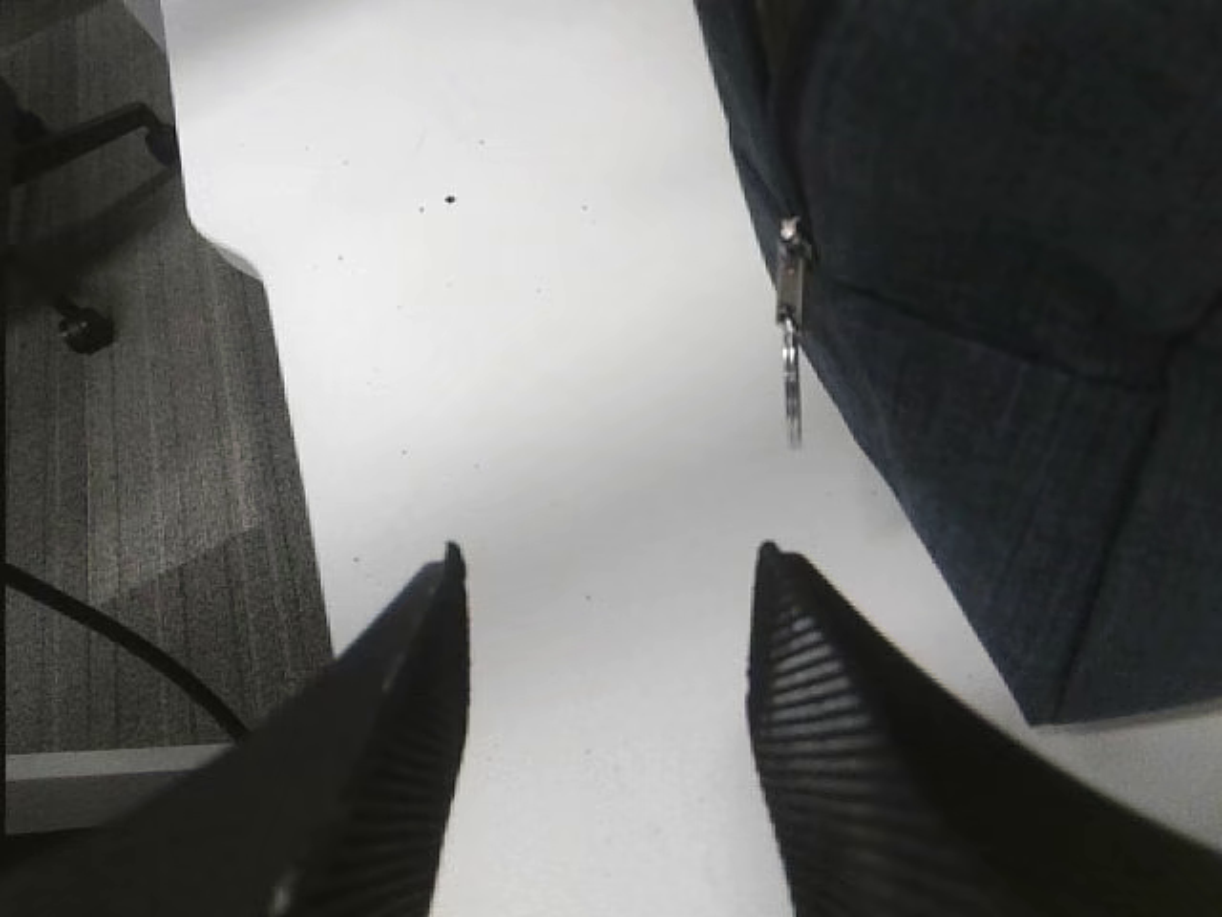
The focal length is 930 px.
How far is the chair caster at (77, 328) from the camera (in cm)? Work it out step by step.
Actual size ≈ 8.5 cm
Edge pixels: (60, 322), (110, 339)
Size in the image = √((110 - 60)² + (339 - 322)²) = 53 px
Depth = focal length × actual size / size in the image = 930 × 8.5 / 53 = 149.2 cm
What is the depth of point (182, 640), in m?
1.25
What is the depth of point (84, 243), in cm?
177.7
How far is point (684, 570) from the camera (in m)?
0.23
